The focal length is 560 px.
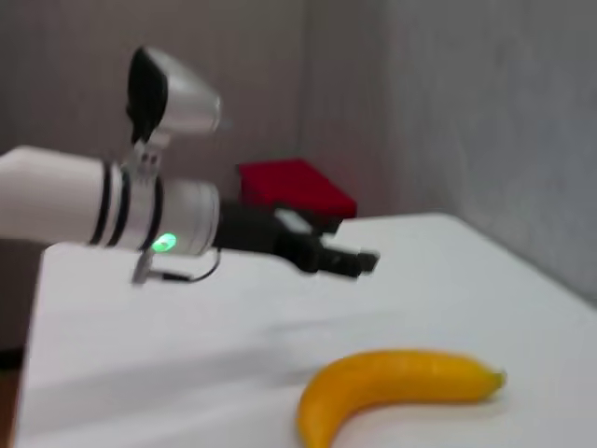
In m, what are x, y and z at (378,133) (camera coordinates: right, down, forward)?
(0.146, -0.182, 1.120)

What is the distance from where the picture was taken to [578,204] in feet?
2.196

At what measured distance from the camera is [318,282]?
657mm

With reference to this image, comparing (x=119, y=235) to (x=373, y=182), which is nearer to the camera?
(x=119, y=235)

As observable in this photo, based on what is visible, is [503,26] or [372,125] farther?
[372,125]

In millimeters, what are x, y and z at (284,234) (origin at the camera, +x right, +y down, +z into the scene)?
(-15, 7, 431)

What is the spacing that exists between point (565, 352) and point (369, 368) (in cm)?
22.3

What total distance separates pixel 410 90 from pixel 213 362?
2.173ft

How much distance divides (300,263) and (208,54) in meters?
1.091

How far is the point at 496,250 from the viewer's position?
77.7 cm

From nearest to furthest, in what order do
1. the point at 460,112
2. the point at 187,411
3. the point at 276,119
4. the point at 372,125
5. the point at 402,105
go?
the point at 187,411, the point at 460,112, the point at 402,105, the point at 372,125, the point at 276,119

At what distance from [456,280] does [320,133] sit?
0.793m

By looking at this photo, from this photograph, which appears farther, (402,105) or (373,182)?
(373,182)

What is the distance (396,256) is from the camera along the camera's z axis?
2.414 feet

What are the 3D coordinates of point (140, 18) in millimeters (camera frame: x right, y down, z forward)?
(-380, -480, 1322)

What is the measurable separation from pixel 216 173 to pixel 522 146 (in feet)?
3.053

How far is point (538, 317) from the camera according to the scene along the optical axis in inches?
24.27

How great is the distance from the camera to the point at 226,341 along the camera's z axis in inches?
21.18

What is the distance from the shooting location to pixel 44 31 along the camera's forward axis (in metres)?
1.273

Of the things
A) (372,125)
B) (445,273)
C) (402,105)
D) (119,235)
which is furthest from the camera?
(372,125)

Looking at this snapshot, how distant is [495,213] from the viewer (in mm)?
808

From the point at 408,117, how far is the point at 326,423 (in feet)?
2.298

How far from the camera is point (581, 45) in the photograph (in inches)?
25.32
